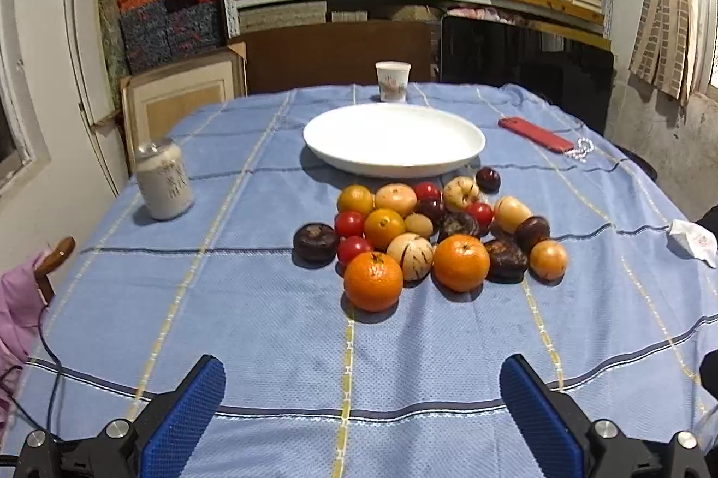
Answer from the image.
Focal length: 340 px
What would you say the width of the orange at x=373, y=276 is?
approximately 4 cm
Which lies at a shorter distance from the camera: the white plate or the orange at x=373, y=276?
the orange
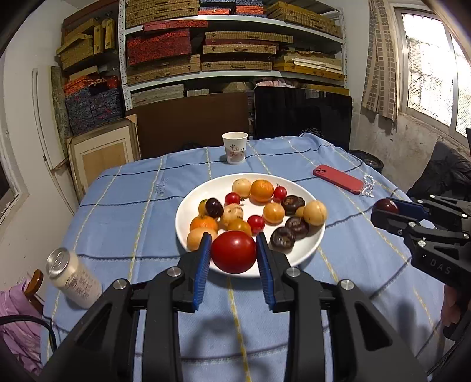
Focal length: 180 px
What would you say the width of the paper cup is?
approximately 6 cm
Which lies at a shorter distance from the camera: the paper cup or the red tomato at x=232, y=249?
the red tomato
